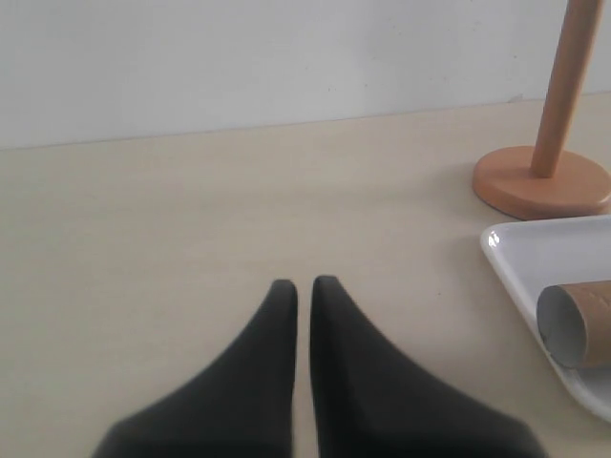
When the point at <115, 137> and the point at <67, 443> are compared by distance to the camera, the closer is the point at <67, 443>.
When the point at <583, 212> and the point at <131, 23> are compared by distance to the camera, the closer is the point at <583, 212>.
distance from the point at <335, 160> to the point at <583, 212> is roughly 27 cm
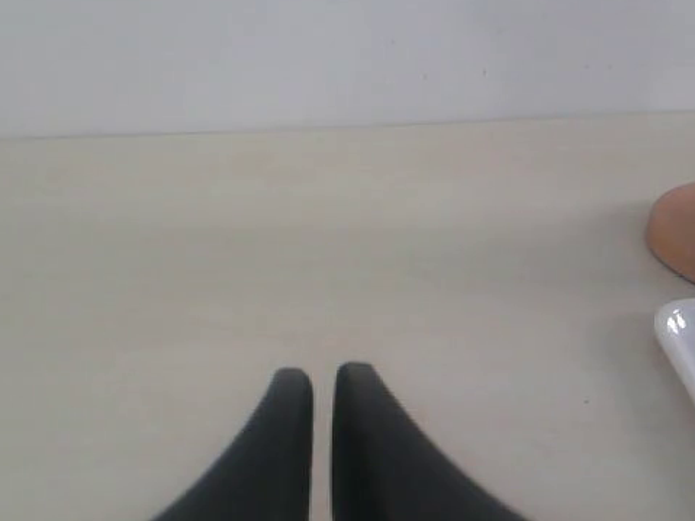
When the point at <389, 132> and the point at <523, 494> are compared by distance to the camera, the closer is the point at <523, 494>.
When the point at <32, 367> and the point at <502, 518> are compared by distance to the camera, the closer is the point at <502, 518>.
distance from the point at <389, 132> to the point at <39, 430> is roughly 42 cm
